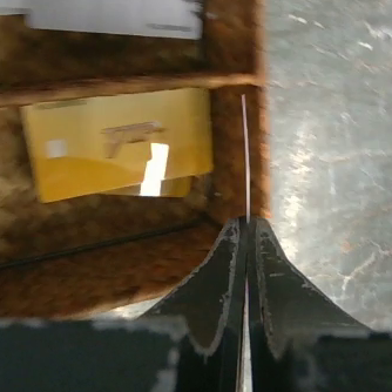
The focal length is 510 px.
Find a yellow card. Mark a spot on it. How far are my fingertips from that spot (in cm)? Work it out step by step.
Where the fingertips would meet: at (247, 226), depth ≈ 14.9 cm
Yellow card: at (154, 168), depth ≈ 27.7 cm
Ahead = object depth - fingertip depth = 27.7 - 14.9 = 12.8 cm
Right of the fingertips ≈ -5.3 cm
Down from the fingertips ≈ -1.6 cm
Straight-line distance = sqrt(ahead^2 + right^2 + down^2) = sqrt(12.8^2 + (-5.3)^2 + (-1.6)^2) = 13.9 cm
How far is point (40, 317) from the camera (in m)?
0.220
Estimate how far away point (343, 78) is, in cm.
36.2
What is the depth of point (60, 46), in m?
0.265
